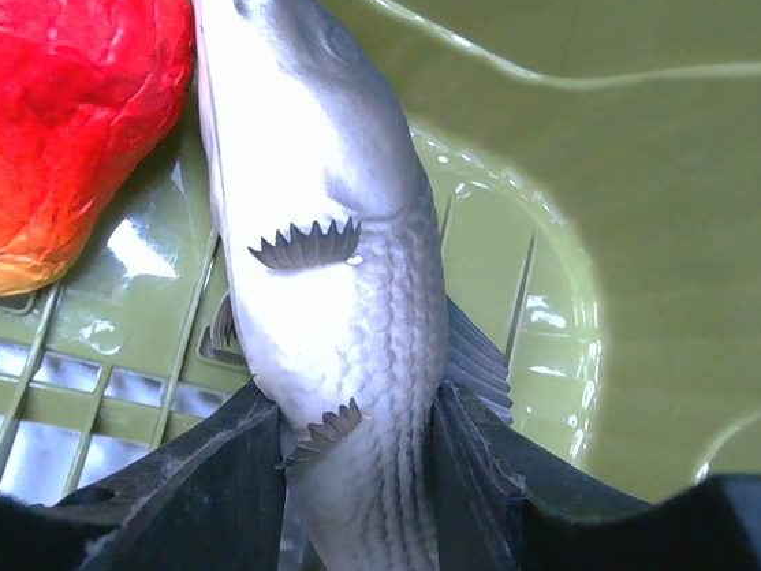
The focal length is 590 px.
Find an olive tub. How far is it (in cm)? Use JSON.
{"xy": [752, 241], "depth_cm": 15.3}
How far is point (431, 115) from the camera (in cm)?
16.7
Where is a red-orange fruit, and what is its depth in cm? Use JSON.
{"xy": [15, 118], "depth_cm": 10.6}
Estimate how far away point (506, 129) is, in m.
0.168
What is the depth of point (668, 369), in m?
0.178
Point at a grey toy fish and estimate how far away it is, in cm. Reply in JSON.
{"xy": [342, 268], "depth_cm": 11.1}
